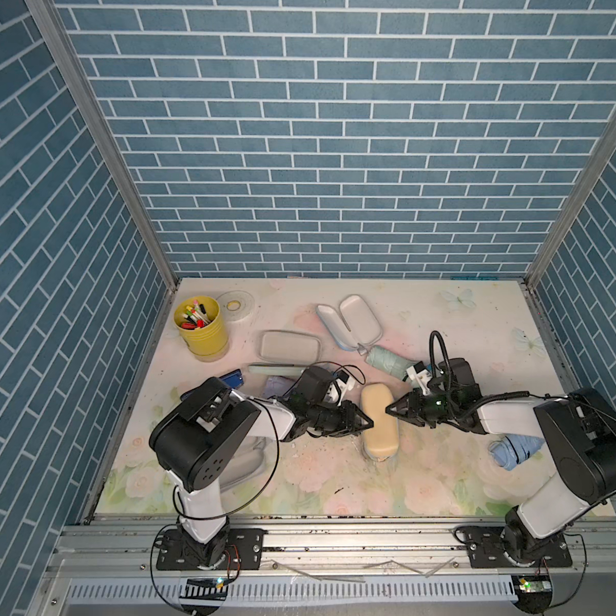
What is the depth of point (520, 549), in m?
0.668
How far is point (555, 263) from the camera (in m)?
1.174
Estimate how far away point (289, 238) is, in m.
1.148
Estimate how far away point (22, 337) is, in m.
0.678
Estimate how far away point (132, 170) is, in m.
0.973
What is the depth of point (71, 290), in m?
0.802
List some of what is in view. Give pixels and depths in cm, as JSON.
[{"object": "clear tape roll", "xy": [235, 306], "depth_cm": 116.5}]
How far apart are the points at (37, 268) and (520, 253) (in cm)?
125.1
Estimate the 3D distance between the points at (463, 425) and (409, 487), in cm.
21.2
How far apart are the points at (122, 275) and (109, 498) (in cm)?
53.5
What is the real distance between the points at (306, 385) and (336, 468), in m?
0.237
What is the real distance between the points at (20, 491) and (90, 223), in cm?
55.7
